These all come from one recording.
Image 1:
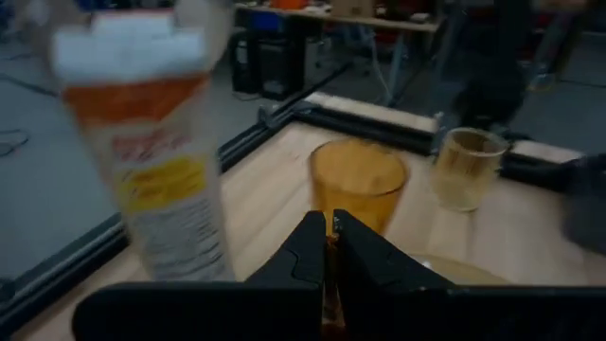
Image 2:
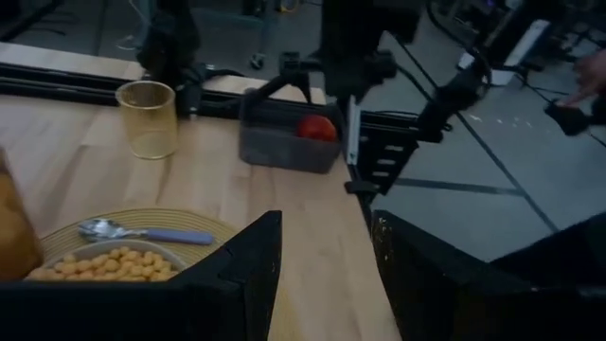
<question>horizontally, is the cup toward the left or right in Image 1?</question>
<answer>right</answer>
